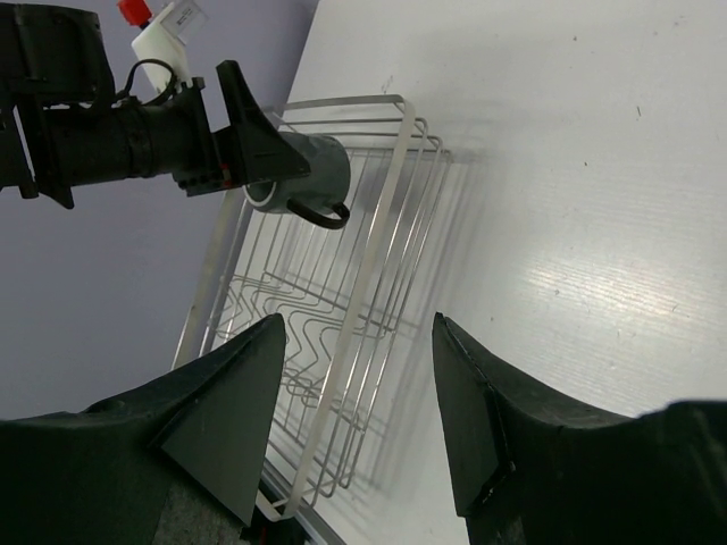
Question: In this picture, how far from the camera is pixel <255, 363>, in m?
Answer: 0.111 m.

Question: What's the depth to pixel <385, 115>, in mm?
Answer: Maybe 575 mm.

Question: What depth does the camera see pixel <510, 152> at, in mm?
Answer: Maybe 432 mm.

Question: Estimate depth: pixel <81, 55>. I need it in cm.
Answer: Around 29.9 cm.

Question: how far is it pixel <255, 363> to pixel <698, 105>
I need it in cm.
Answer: Roughly 37.5 cm in a straight line.

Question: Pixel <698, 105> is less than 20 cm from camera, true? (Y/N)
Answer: N

